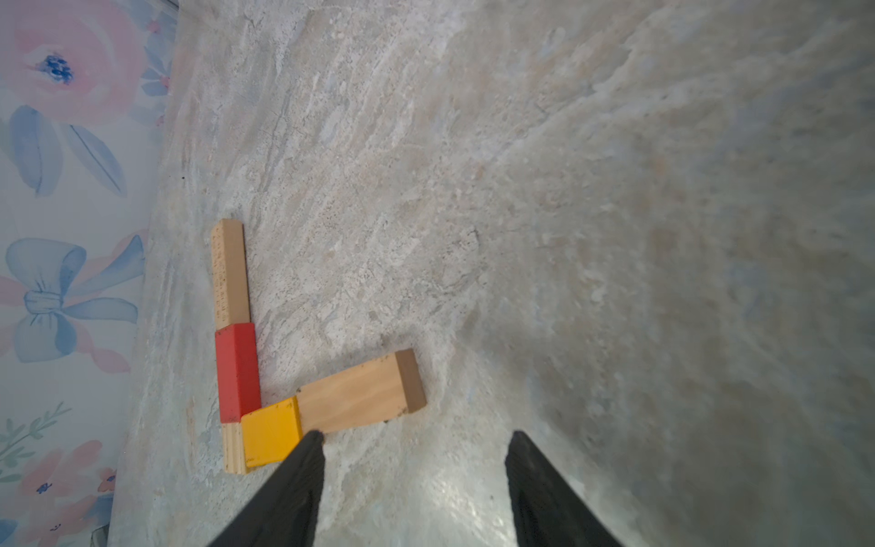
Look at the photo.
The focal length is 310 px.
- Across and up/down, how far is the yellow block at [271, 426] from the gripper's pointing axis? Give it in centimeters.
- Move 8.5 cm left and 6.5 cm down.
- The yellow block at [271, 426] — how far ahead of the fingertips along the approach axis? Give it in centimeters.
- Estimated 5.8 cm.
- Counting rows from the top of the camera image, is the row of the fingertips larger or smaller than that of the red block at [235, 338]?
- The row number is larger for the fingertips.
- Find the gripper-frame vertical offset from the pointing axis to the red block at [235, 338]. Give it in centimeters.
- It's 4.3 cm down.
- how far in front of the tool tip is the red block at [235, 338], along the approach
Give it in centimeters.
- Close to 10.5 cm.
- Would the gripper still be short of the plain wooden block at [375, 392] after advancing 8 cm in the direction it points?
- no
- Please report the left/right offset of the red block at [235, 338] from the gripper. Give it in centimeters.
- Roughly 12.6 cm left.
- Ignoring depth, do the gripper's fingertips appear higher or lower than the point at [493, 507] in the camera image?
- In the camera image, the gripper's fingertips appear higher than the point at [493, 507].
